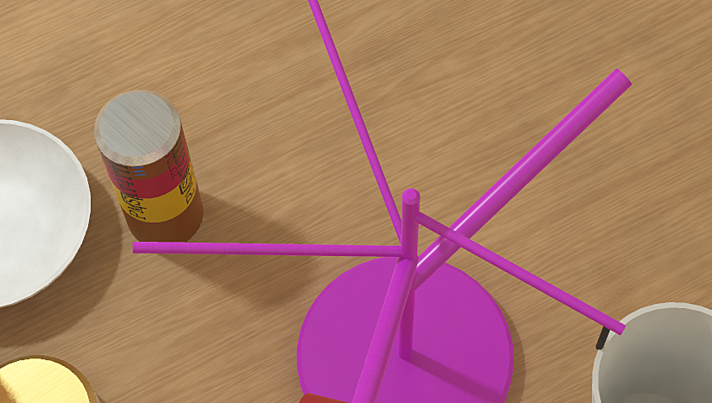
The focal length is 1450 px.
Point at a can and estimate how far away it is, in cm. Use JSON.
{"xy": [149, 166], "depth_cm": 88.2}
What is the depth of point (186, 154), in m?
0.92
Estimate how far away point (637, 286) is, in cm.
97.8
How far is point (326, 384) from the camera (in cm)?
93.7
